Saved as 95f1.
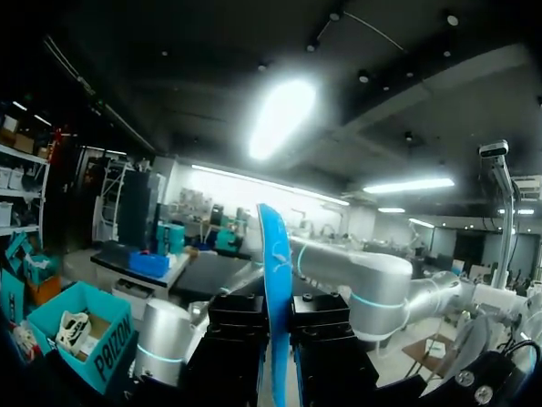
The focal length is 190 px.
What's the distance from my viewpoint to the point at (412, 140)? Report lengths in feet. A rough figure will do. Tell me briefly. I'd estimate 9 feet.
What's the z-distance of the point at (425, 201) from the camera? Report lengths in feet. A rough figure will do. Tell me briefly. It's about 16 feet away.
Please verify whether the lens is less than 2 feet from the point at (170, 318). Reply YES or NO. YES
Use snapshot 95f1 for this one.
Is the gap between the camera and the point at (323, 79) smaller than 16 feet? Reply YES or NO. YES
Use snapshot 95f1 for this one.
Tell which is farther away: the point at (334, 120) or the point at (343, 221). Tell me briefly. That's the point at (343, 221).
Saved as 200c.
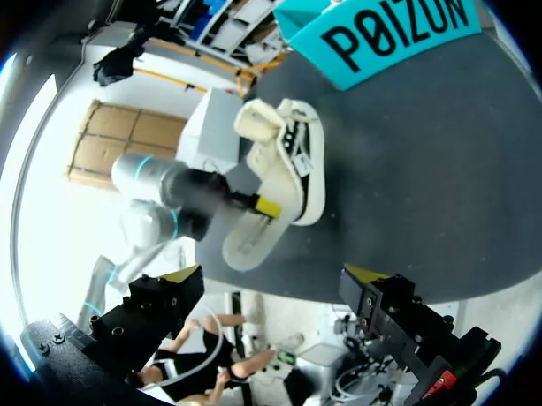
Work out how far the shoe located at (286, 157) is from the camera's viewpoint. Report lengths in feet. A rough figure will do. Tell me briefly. Its depth is about 1 foot.
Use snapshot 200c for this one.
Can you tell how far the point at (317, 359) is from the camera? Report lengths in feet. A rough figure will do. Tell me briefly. That's 2 feet.
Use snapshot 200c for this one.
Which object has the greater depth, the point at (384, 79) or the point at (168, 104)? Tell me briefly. The point at (168, 104) sits farther back.
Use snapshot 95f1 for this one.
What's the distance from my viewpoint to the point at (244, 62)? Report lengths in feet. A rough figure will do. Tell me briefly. Looks like 7 feet.
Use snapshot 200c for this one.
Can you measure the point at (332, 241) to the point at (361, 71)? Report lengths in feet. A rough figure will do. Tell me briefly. Roughly 1 foot in a straight line.
